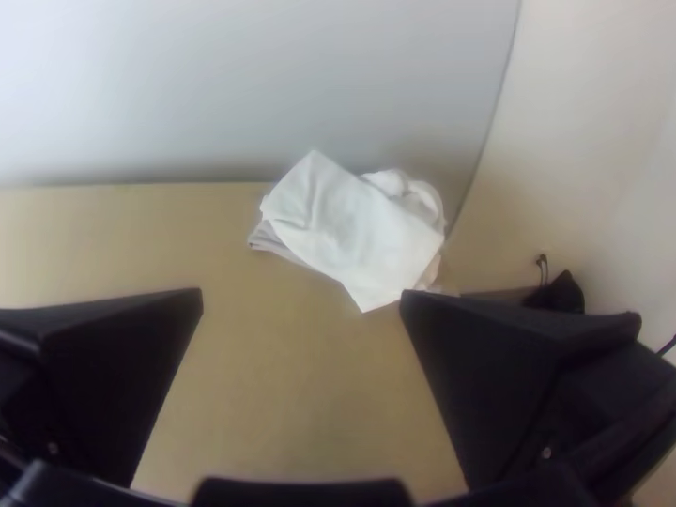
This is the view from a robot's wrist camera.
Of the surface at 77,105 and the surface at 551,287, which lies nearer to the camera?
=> The surface at 77,105.
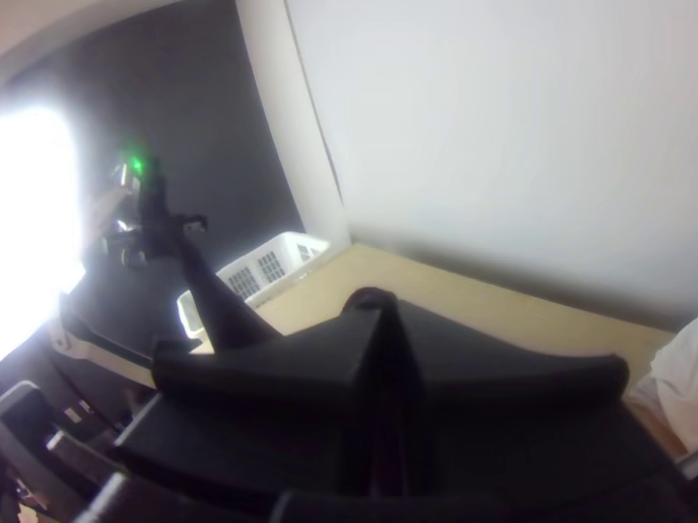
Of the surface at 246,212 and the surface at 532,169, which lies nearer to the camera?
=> The surface at 532,169.
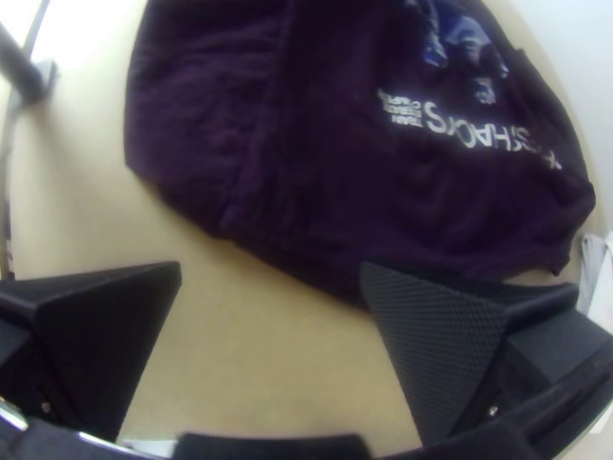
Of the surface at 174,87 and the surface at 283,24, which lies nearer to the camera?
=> The surface at 174,87.
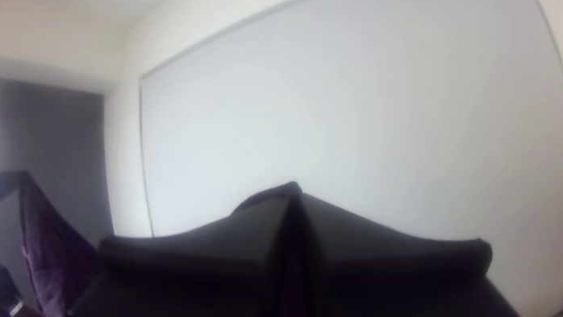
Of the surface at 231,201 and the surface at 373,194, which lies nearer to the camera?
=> The surface at 373,194.
